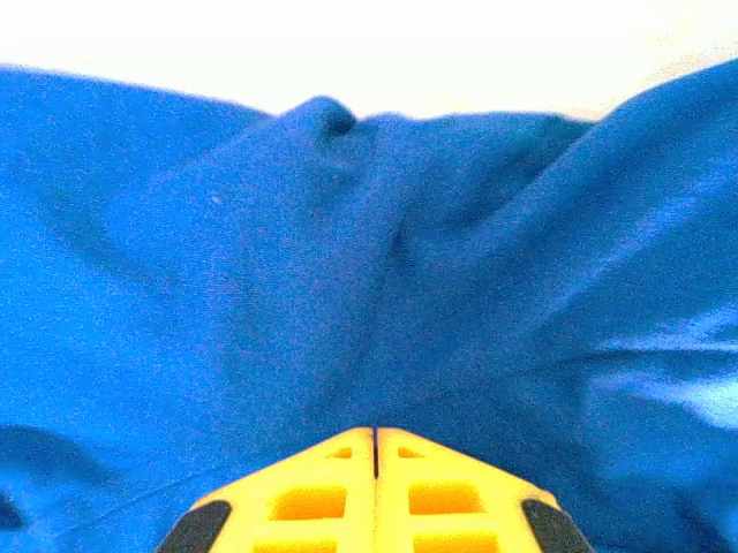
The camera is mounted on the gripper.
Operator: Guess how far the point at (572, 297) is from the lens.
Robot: 10.7 centimetres
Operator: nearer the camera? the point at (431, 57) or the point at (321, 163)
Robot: The point at (321, 163)
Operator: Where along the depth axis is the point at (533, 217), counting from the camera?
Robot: 10.9 centimetres
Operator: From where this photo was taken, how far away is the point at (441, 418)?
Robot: 11.9 centimetres
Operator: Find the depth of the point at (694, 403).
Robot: 10.5 centimetres
